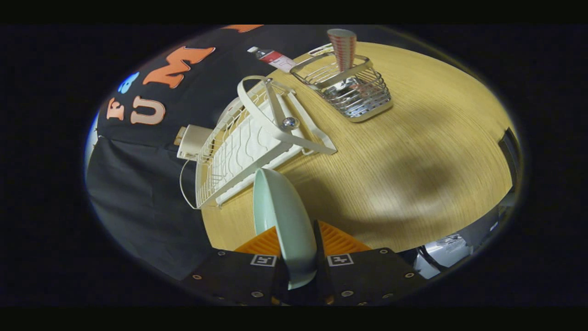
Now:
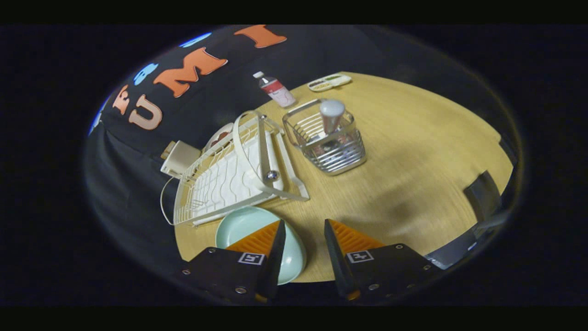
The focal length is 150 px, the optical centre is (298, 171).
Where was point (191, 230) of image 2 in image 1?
[217, 211]
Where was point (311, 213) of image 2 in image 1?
[341, 167]
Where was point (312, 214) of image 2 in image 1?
[342, 169]
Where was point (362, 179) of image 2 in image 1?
[393, 125]
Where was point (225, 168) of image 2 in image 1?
[240, 139]
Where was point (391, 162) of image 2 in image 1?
[419, 106]
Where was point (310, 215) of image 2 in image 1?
[340, 170]
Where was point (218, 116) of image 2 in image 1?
[223, 93]
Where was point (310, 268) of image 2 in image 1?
hidden
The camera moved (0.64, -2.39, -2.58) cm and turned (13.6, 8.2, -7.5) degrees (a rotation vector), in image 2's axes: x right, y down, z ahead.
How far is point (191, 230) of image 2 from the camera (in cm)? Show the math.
Match in image 1: (217, 211)
Lens distortion: too large to triangulate
Depth by eye ≈ 34.5 cm
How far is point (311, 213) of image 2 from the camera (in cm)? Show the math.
Match in image 1: (341, 167)
Lens distortion: too large to triangulate
Depth by eye ≈ 20.8 cm
